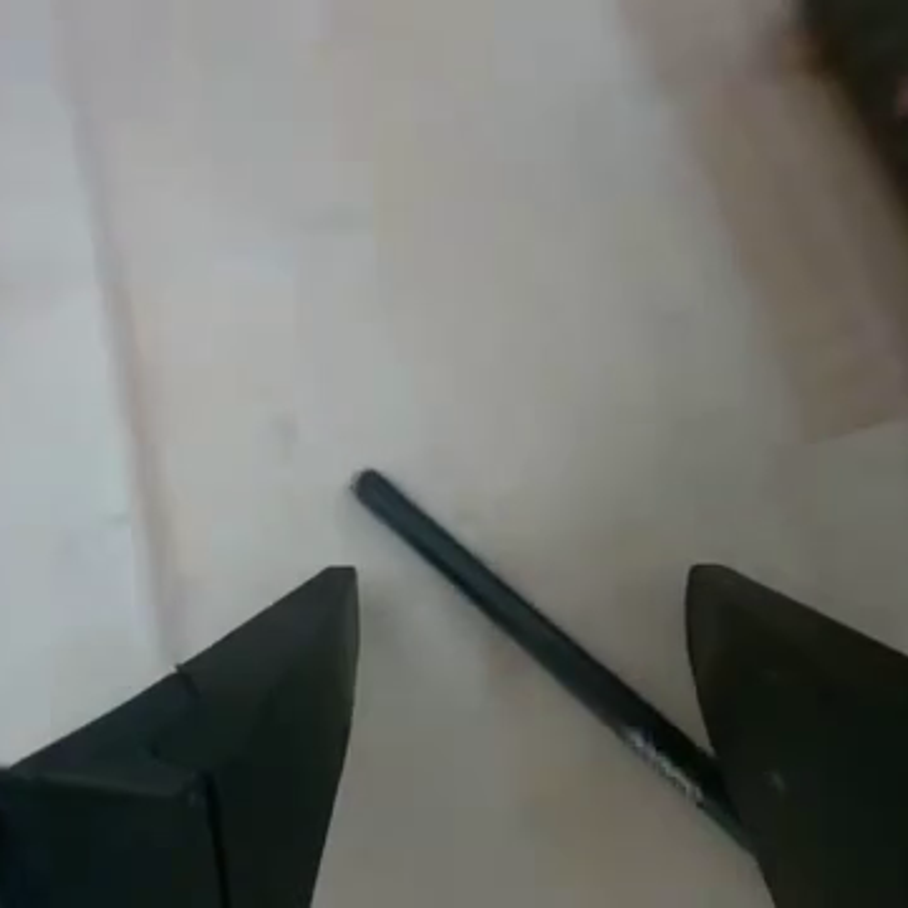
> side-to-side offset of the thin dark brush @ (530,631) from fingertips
It's 1 millimeter left.
